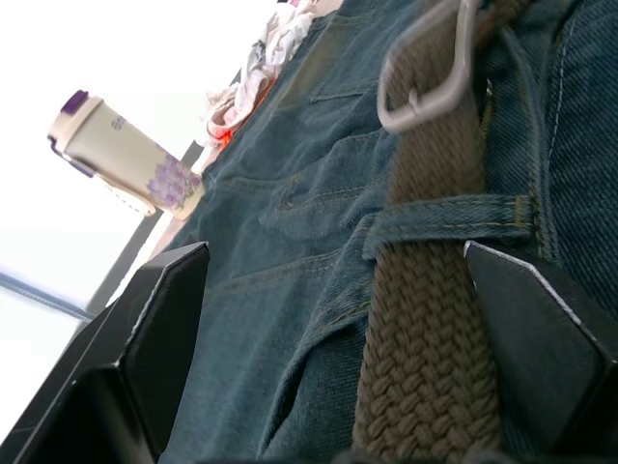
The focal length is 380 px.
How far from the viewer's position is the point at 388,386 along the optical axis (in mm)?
82

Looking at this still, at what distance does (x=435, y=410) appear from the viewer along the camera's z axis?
76 mm

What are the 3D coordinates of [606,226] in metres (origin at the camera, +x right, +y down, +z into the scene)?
(0.076, -0.001, 0.095)

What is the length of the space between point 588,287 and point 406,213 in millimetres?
50

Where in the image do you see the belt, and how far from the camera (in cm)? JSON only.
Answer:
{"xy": [415, 359], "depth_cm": 8.3}

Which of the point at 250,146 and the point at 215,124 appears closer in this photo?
the point at 250,146

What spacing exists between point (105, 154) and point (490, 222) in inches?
18.31

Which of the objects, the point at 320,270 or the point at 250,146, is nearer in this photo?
the point at 320,270

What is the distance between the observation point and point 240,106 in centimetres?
55.2

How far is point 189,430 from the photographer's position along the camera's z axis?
0.188 meters

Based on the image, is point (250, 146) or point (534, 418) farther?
point (250, 146)

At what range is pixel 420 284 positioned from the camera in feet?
0.307

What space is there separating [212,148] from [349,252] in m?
0.529

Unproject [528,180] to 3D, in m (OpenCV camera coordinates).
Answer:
(0.064, -0.015, 0.108)

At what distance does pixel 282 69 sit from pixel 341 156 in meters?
0.378

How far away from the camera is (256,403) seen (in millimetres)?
159

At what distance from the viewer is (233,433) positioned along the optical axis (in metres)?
0.160

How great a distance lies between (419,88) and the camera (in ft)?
0.451
